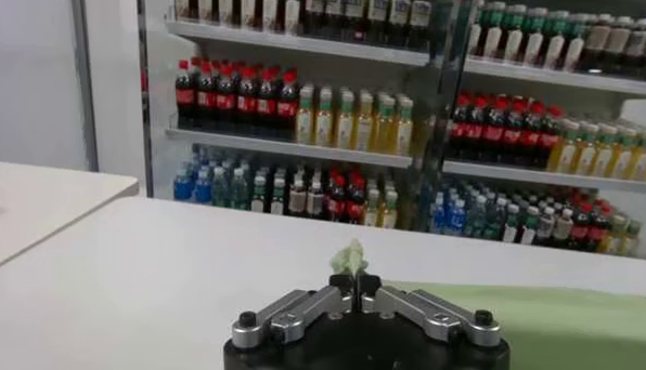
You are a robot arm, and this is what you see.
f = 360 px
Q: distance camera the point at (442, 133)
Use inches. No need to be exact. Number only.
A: 46
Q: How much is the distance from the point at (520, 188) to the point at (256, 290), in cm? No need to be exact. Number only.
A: 156
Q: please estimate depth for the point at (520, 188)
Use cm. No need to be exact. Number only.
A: 158
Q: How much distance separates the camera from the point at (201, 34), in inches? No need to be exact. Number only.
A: 48
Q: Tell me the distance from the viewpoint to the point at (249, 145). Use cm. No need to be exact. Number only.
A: 129
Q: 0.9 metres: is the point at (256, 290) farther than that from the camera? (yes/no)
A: No
